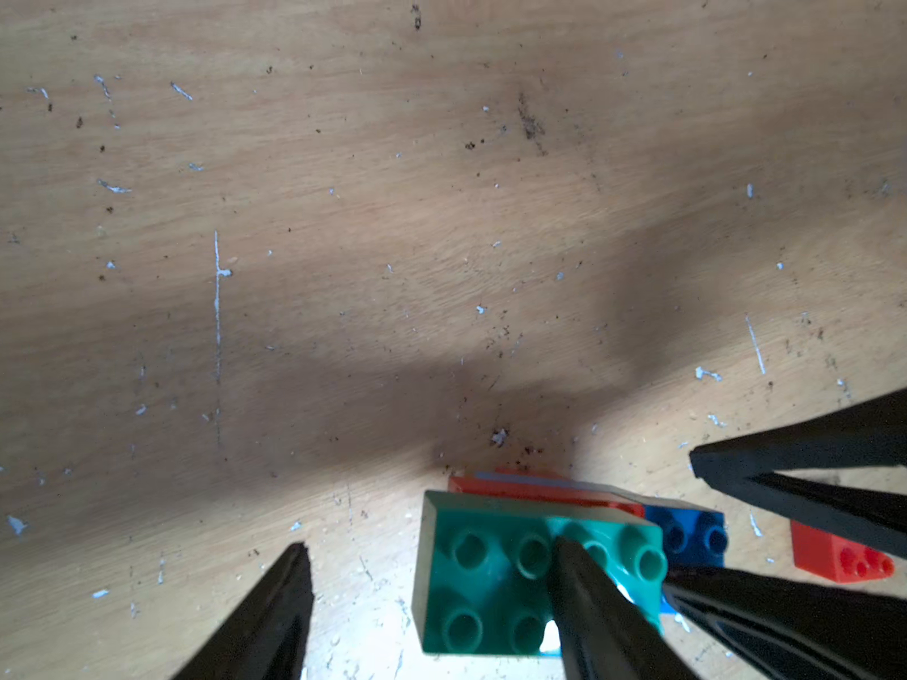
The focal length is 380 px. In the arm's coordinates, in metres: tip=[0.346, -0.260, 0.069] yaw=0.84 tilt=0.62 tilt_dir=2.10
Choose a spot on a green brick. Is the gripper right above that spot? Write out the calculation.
Green brick: at (480, 603)
Where the gripper would land: (424, 560)
Gap right in the picture ≈ 0.010 m
Gap up in the picture ≈ -0.004 m
Picture right, in the arm's axes = (cos(yaw), sin(yaw)) = (cos(0.84), sin(0.84)) = (0.667, 0.745)
Picture up, in the arm's axes = (-sin(yaw), cos(yaw)) = (-0.745, 0.667)
Move = gap right × picture right + gap up × picture up = 0.010 × (0.667, 0.745) + (-0.004) × (-0.745, 0.667) = (0.010, 0.005) m
Goal = tip + move = (0.346, -0.260) + (0.010, 0.005) = (0.356, -0.255) m
Distance to move = √(0.010² + 0.005²) = 0.011 m
Lined up (within 0.02 m)? 0.011 < 0.02, so yes
